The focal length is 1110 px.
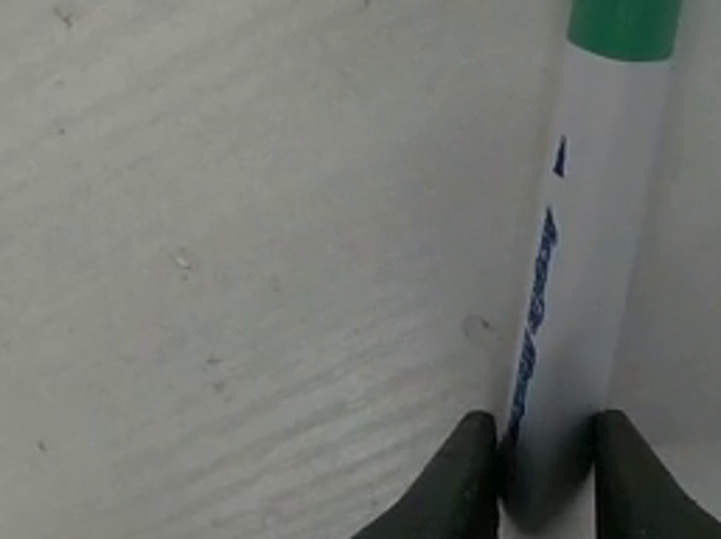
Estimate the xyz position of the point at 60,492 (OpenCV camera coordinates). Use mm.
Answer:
(-43, 33, 172)

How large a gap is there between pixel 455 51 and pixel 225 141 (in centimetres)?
3.2

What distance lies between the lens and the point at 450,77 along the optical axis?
0.451 ft

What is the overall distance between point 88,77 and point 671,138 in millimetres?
74

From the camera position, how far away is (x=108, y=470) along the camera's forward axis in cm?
16.8

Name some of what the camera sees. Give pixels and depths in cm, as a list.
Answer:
- thin white pen (593,217): 13.2 cm

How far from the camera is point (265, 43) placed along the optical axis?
0.14 meters

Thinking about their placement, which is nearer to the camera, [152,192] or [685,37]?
[685,37]

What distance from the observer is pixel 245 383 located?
0.519 feet

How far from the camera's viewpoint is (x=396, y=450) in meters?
0.16

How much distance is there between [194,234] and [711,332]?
0.07 m

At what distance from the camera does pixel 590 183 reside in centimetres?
13.1

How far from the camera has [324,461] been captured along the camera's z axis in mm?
160

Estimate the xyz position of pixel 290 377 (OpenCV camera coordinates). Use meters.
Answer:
(-0.009, 0.015, 0.157)

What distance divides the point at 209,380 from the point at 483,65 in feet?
0.19

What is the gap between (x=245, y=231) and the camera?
151 millimetres

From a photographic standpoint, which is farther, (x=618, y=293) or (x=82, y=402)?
(x=82, y=402)
